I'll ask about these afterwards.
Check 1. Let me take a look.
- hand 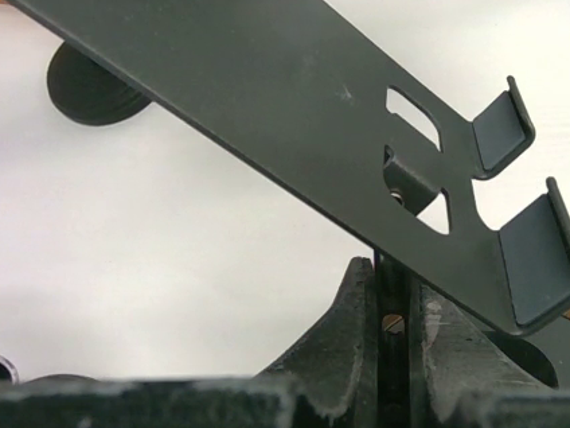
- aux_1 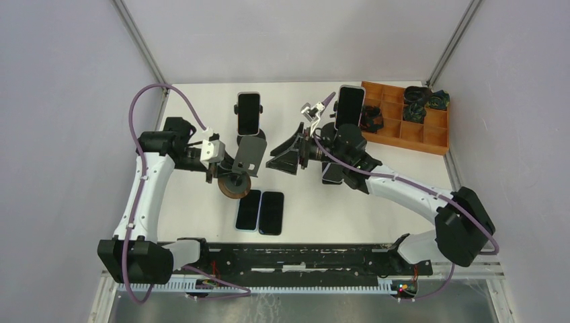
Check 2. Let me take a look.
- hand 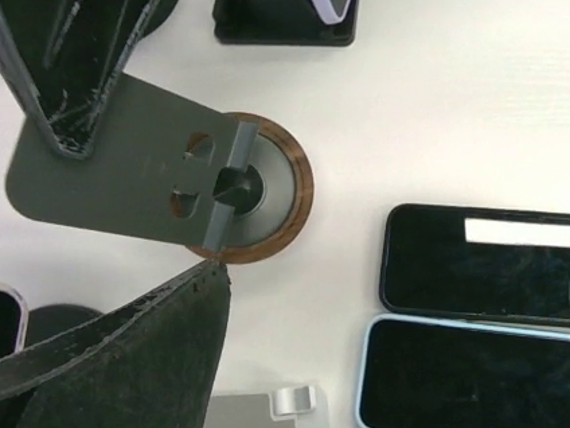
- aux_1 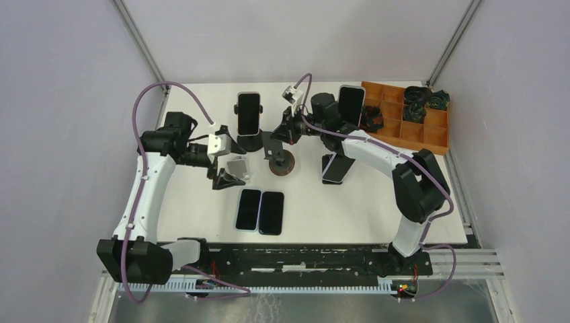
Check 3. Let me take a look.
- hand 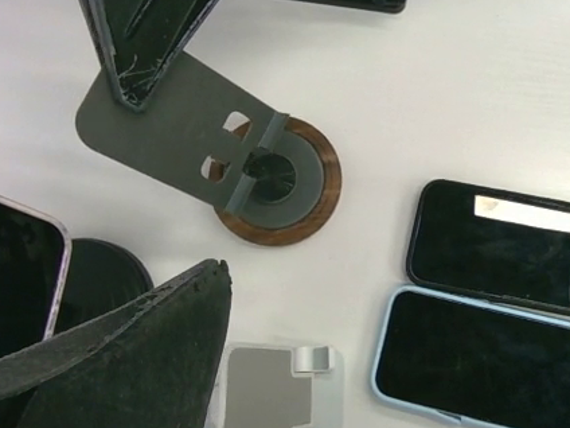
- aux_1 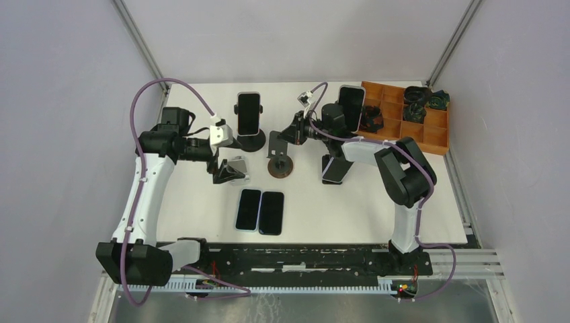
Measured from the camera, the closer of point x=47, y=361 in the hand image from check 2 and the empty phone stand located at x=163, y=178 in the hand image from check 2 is point x=47, y=361 in the hand image from check 2.
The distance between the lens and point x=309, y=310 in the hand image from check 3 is 40.1 cm.
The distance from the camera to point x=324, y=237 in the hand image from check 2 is 41.4 cm.
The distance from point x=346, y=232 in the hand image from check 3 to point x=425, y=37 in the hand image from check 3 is 16.4 cm.
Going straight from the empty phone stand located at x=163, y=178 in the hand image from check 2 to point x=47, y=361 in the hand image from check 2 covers 19.8 cm.
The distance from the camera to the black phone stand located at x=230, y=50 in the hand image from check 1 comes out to 9.0 cm.
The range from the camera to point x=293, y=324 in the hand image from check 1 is 42.1 cm.
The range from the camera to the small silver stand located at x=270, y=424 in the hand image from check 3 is 33.0 cm.
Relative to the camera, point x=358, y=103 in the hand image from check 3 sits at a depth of 43.2 cm.
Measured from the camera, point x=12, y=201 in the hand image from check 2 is 24.5 cm away.
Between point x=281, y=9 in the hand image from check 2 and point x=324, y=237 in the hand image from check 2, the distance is 18.2 cm.
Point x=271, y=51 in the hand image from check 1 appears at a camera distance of 9.7 cm.
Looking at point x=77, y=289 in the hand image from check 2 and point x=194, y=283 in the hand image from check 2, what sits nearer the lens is point x=194, y=283 in the hand image from check 2.
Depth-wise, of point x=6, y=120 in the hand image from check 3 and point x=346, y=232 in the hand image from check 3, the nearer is point x=346, y=232 in the hand image from check 3.
